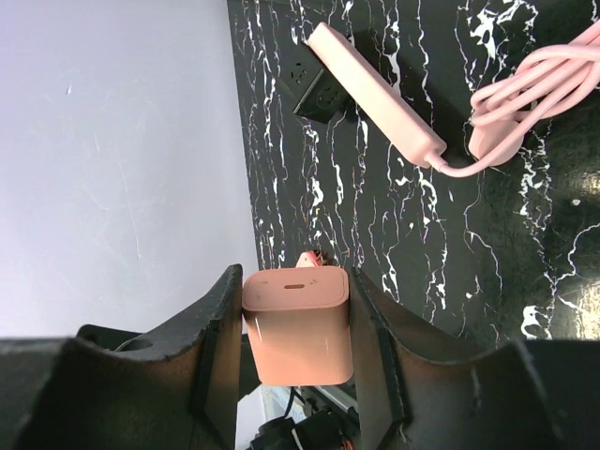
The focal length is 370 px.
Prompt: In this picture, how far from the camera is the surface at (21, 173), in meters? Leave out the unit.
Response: 0.58

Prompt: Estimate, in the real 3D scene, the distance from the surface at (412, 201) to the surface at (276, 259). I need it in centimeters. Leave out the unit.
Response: 35

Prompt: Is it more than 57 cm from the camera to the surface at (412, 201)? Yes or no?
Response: no

